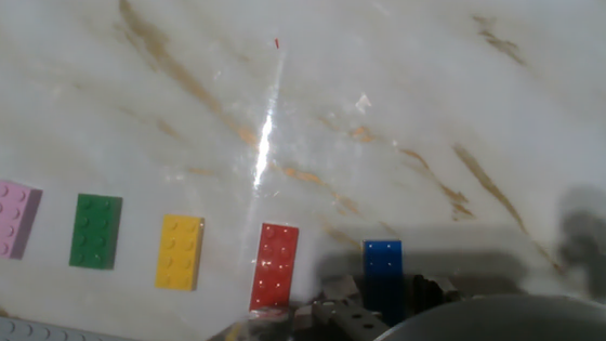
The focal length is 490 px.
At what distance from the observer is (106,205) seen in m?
0.214

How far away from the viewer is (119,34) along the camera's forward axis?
0.756 feet

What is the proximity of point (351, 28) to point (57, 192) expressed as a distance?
15.5 centimetres

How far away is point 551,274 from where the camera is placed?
222mm

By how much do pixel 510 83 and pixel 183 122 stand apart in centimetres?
15.2

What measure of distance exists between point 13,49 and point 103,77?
0.146ft

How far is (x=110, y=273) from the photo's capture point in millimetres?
221

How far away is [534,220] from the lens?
0.224 m

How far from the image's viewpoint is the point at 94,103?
0.748ft

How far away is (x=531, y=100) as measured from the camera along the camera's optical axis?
0.228 metres

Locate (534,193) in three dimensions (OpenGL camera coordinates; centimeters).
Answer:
(10.5, -1.0, -22.5)

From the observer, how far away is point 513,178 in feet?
0.739

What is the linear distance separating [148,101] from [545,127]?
0.184m

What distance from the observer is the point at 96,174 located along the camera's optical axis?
22.5 centimetres

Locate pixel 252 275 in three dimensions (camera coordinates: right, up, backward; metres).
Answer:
(-0.023, -0.048, -0.221)

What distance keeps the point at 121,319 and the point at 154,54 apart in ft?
0.400

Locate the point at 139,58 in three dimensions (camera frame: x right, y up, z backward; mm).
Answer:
(-76, 52, -230)

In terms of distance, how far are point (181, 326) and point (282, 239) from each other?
60 millimetres
